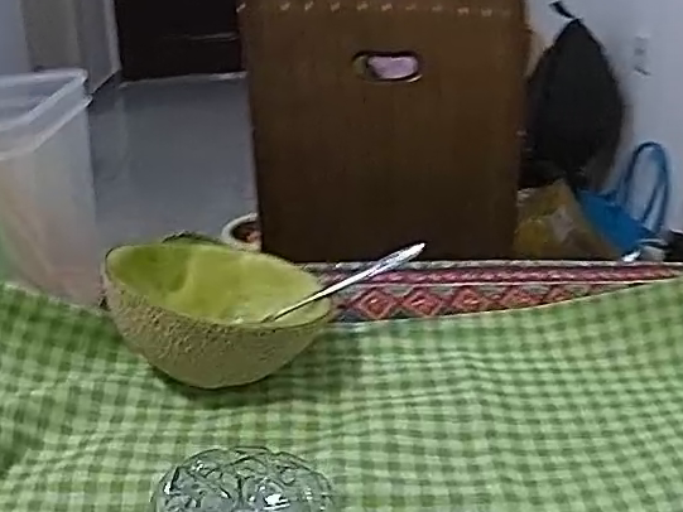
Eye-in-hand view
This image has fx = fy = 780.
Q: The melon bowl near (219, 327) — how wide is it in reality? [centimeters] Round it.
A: 12
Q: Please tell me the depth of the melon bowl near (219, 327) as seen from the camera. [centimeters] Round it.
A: 42
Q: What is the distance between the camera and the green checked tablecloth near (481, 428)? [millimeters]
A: 426
